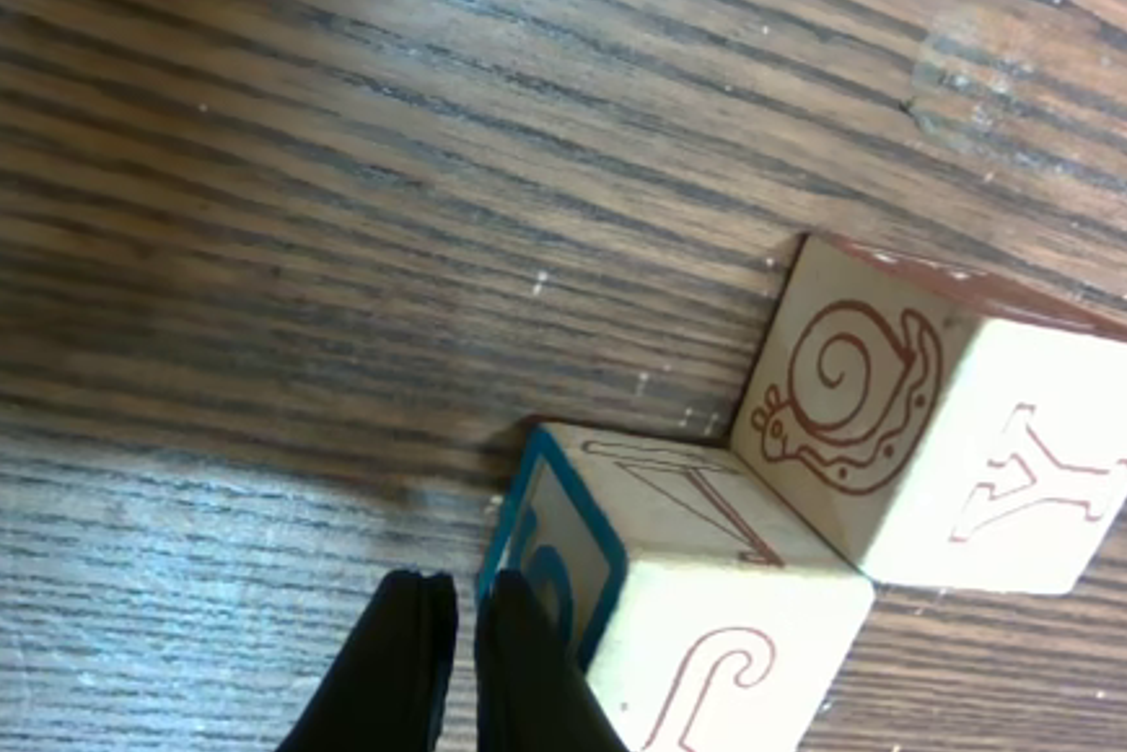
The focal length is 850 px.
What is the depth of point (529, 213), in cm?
9.7
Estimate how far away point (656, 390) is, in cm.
11.0
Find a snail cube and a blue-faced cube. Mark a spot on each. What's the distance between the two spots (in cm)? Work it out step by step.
Snail cube: at (908, 436), depth ≈ 8.6 cm
Blue-faced cube: at (674, 615), depth ≈ 8.2 cm
Difference in the image plane ≈ 3.0 cm
Depth difference = 8.6 - 8.2 = 0.4 cm
Total distance = sqrt(difference in the image plane^2 + depth difference^2) = sqrt(3.0^2 + 0.4^2) = 3.0 cm
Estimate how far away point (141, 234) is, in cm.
8.9
